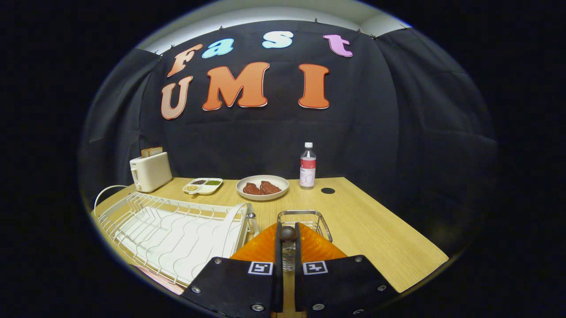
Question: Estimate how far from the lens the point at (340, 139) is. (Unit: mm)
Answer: about 662 millimetres

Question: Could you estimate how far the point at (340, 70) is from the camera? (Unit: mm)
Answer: about 568 millimetres

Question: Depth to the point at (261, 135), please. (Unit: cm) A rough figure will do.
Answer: about 64 centimetres

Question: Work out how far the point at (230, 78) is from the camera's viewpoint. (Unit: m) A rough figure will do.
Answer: about 0.56 metres

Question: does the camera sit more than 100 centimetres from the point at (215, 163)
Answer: nope

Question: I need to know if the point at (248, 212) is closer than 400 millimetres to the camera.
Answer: yep

